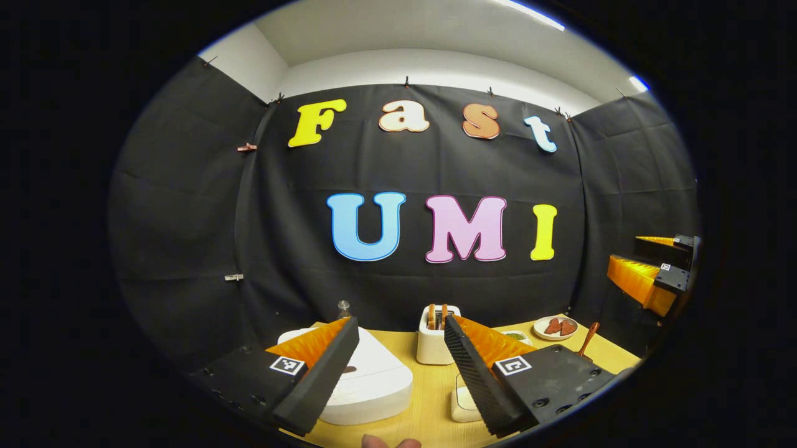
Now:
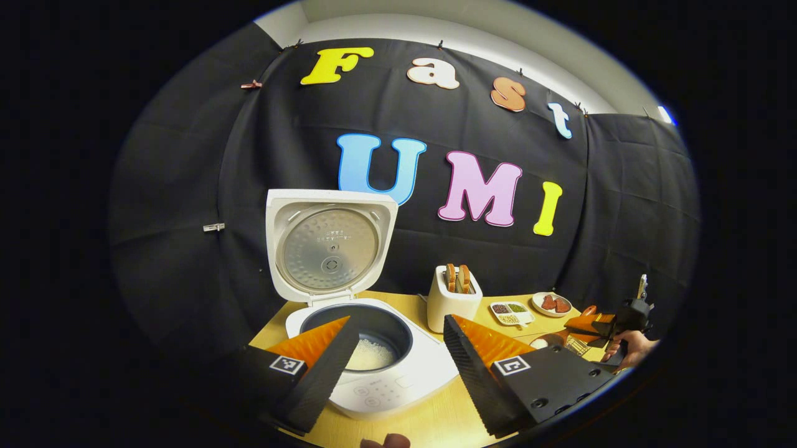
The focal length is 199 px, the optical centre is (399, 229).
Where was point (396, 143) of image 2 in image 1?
[377, 198]
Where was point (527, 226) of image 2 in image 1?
[523, 254]
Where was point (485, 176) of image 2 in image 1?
[467, 215]
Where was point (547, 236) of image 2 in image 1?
[548, 259]
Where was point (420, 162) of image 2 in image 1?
[402, 213]
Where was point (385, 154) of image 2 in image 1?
[369, 210]
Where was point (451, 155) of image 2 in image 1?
[430, 201]
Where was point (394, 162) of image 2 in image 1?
[378, 216]
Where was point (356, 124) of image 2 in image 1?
[340, 183]
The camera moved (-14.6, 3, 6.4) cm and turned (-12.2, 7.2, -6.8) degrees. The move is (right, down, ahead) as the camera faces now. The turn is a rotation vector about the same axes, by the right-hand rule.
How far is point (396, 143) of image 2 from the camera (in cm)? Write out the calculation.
Match in image 1: (377, 198)
Lens distortion: too large to triangulate
Depth by eye: about 66.8 cm
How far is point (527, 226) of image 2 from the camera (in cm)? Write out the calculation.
Match in image 1: (523, 254)
Lens distortion: too large to triangulate
Depth by eye: about 79.5 cm
